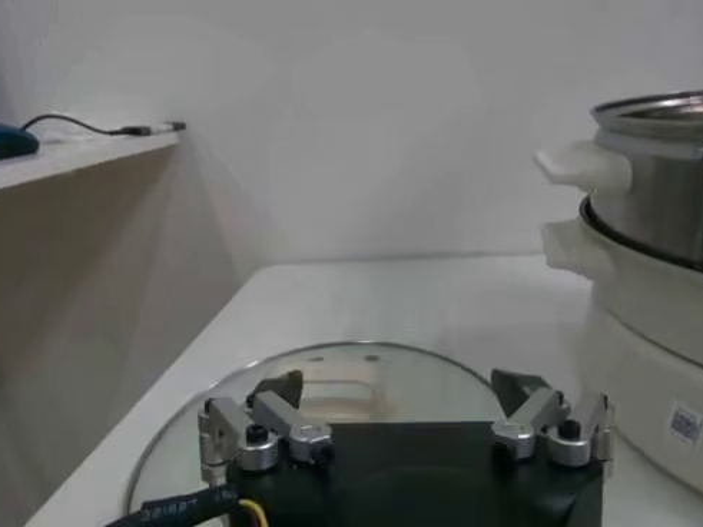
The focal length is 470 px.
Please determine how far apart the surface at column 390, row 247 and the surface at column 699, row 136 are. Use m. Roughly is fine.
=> 0.49
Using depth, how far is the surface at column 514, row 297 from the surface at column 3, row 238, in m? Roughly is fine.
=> 0.80
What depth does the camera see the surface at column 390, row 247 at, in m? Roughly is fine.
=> 0.70
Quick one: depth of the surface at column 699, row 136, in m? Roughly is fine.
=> 0.22
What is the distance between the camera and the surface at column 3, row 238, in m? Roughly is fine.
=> 0.79
